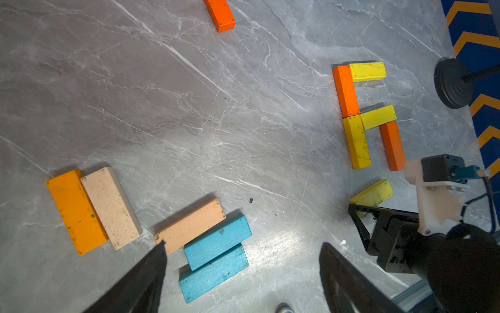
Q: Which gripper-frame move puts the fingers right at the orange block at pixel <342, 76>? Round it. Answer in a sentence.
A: The move is 0.18 metres to the right, 0.06 metres up and 0.29 metres forward.
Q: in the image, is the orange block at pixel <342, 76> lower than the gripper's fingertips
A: No.
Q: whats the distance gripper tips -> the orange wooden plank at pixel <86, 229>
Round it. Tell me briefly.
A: That's about 0.21 metres.
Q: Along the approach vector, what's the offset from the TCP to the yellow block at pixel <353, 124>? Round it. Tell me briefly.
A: The yellow block at pixel <353, 124> is 0.24 metres ahead.
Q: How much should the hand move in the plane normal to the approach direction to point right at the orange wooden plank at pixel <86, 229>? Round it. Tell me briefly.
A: Go 0.18 metres to the left and 0.07 metres down.
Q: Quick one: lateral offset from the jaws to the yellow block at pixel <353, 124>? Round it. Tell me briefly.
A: Something like 0.20 metres to the right.
